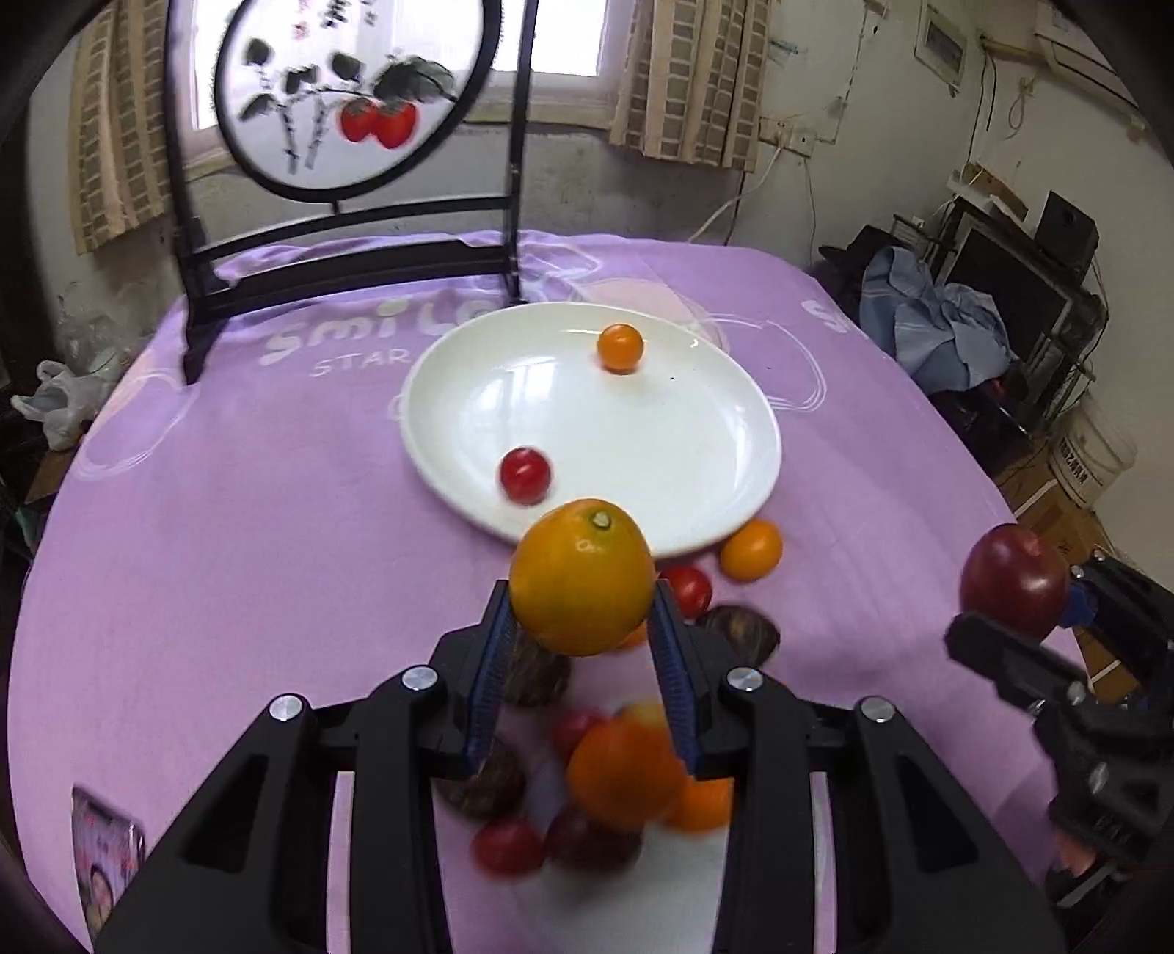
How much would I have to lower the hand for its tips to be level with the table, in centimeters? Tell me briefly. The drop is 9.7 centimetres.
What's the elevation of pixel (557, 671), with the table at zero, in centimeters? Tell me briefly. Its height is 1.6 centimetres.
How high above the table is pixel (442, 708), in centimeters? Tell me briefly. It's 13.6 centimetres up.
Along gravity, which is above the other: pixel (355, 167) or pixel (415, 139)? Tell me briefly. It's pixel (415, 139).
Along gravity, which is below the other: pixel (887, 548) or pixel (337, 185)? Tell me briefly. Pixel (887, 548) is lower.
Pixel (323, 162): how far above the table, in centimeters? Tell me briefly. It's 15.2 centimetres up.
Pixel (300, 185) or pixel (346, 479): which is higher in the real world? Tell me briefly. Pixel (300, 185) is higher.
